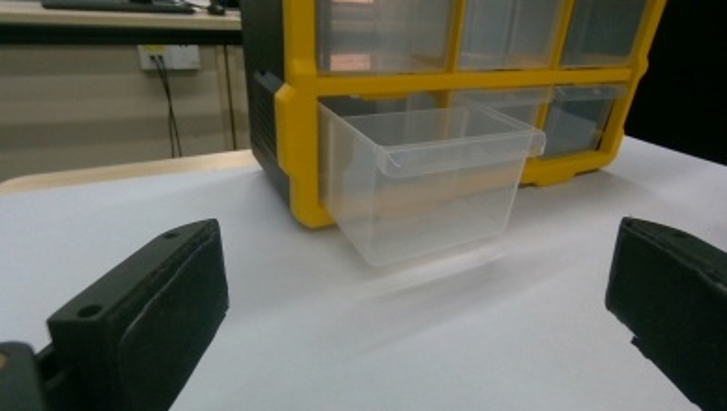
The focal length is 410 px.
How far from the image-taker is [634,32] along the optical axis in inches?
16.20

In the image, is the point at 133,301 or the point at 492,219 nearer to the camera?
the point at 133,301

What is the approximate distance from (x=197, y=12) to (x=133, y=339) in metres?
1.298

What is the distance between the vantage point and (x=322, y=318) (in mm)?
243

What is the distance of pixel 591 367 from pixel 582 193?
250 mm

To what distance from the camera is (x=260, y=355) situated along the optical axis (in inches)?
8.53

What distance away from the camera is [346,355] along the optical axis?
219 millimetres

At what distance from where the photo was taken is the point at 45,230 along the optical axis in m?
0.313

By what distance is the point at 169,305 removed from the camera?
70mm

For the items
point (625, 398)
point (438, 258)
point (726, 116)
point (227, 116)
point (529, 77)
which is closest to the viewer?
point (625, 398)

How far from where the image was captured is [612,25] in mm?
392

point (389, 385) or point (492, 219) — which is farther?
point (492, 219)

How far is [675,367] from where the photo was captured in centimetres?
7.1

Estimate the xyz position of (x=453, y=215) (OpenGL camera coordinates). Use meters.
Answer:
(0.059, -0.007, -0.265)

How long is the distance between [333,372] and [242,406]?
1.82 inches

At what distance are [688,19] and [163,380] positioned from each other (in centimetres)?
108.7

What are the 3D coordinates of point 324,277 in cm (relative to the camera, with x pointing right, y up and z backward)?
(-2.7, -4.9, -27.8)

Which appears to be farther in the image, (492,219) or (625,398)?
(492,219)

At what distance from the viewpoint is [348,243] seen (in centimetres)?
31.5

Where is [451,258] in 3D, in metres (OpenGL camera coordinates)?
(0.067, -0.040, -0.304)

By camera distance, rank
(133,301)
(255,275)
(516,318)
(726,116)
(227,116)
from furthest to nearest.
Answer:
1. (227,116)
2. (726,116)
3. (255,275)
4. (516,318)
5. (133,301)

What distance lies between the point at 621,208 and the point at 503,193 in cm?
19.9

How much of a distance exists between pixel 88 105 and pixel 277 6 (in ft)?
4.200
